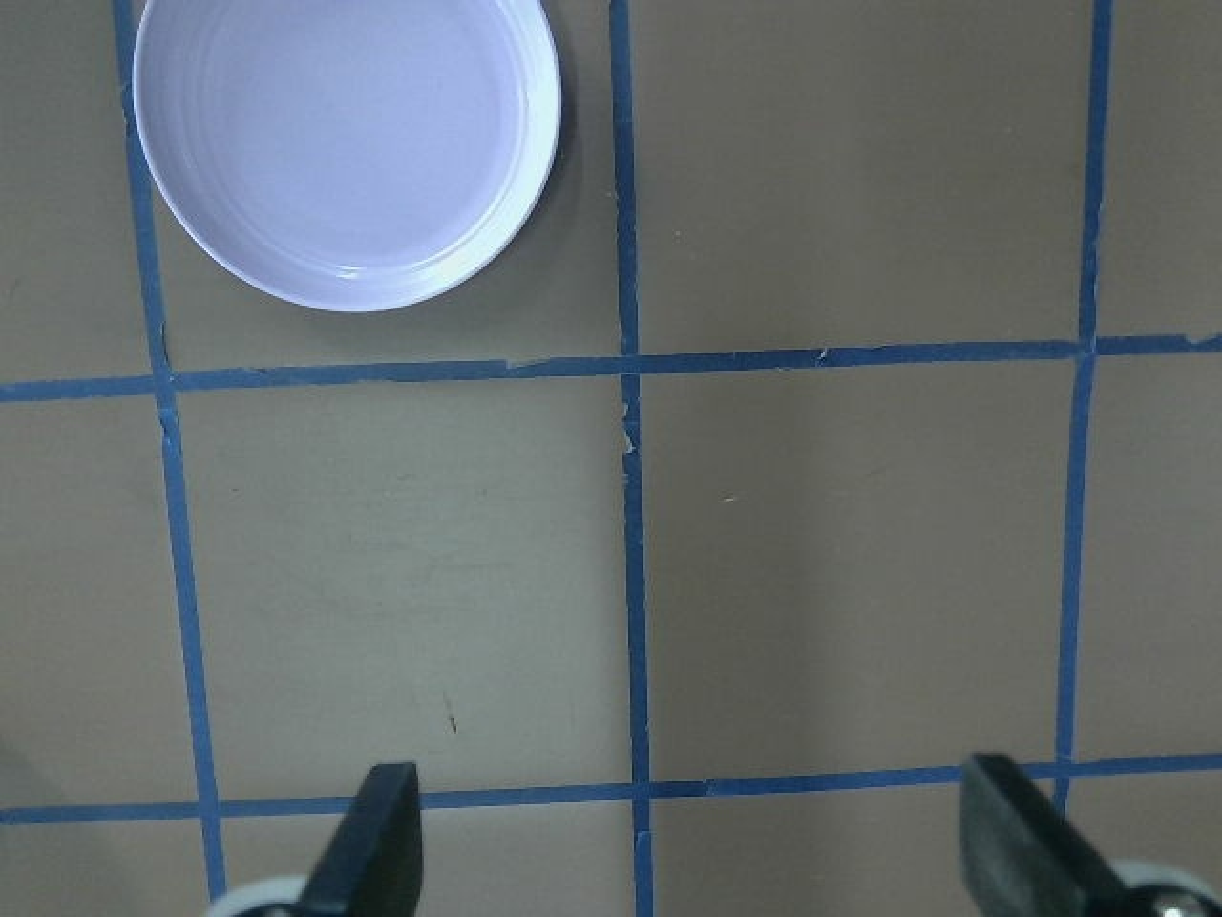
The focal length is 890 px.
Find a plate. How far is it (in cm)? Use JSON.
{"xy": [354, 151], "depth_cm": 44.2}
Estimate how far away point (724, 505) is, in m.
0.480
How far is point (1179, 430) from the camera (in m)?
0.479
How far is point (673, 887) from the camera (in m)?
0.513
